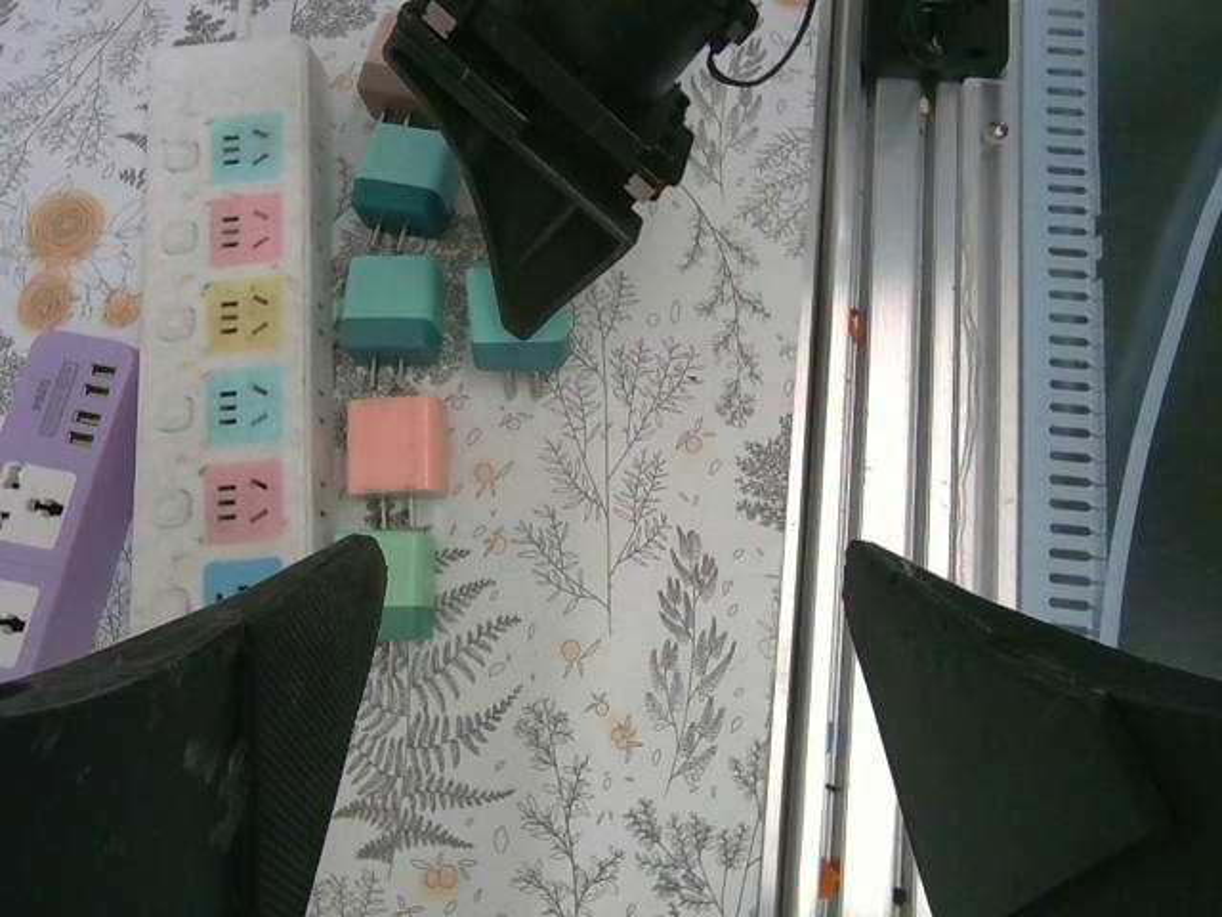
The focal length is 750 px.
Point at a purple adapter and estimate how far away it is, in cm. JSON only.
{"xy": [69, 425], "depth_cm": 32.4}
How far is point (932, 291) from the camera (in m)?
0.354
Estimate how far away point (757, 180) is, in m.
0.368
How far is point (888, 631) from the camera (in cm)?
12.4
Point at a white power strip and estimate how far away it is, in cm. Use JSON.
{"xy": [235, 453], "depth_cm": 31.9}
